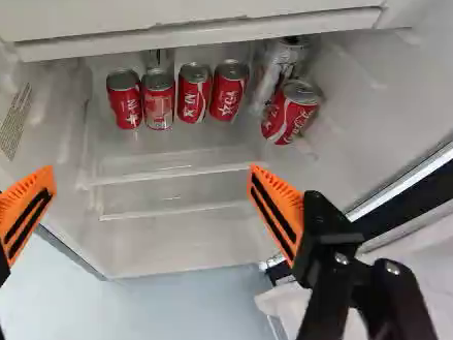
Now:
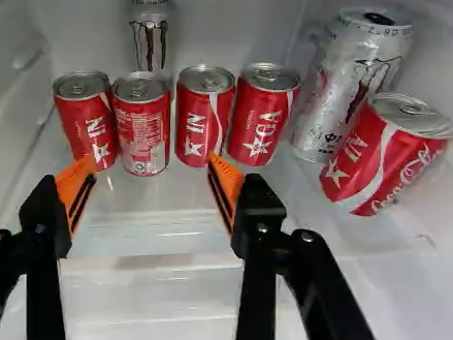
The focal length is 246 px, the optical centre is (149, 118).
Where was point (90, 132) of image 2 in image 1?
[129, 107]
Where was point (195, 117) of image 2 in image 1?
[190, 95]
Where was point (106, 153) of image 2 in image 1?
[137, 117]
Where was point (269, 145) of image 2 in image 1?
[233, 108]
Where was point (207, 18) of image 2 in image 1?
hidden
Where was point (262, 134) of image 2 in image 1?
[228, 103]
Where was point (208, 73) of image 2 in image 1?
[197, 69]
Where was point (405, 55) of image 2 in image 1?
[304, 59]
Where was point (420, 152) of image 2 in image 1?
[301, 112]
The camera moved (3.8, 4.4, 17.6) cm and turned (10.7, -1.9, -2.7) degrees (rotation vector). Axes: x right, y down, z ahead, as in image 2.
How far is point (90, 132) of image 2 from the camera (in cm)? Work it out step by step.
Match in image 1: (129, 107)
Lens distortion: small
With the camera's turn undone = (129, 107) rotated by (-10.7, 1.9, 2.7) degrees = (137, 152)
Disparity in x = 137 - 90 = 47 px
Pixels from centre = 137 - 149 = -12 px
Depth = (focal length * move right - pixels from centre * move ahead) / disparity = (246 * 3.8 - (-12) * 17.6) / 47 = (934.8 - (-211.2)) / 47 = 1146 / 47 = 24.4 cm
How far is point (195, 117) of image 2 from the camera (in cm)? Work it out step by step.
Match in image 1: (190, 95)
Lens distortion: small
With the camera's turn undone = (190, 95) rotated by (-10.7, 1.9, 2.7) degrees = (198, 143)
Disparity in y = 143 - 117 = 26 px
Pixels from centre = 143 - 118 = 25 px
Depth = (focal length * move down - pixels from centre * move ahead) / disparity = (246 * 4.4 - 25 * 17.6) / 26 = (1082.4 - 440) / 26 = 642.4 / 26 = 24.7 cm
